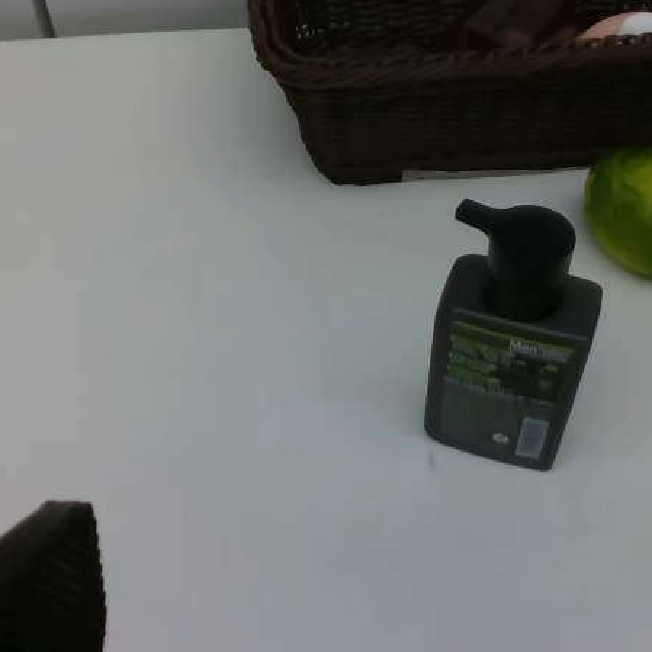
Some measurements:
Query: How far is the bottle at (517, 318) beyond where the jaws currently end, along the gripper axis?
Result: ~8.4 inches.
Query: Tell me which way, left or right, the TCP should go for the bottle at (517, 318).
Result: Right.
